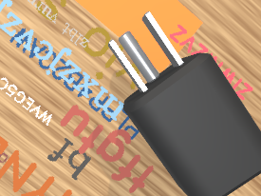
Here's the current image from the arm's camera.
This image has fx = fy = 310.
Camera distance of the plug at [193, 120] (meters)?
0.092 m.

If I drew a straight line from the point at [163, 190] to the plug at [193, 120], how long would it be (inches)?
1.7 in.

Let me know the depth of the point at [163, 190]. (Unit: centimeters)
12.3 cm.

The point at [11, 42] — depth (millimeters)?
114 mm.

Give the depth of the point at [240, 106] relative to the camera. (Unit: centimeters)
9.6 cm.

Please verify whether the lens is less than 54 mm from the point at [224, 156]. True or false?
False.

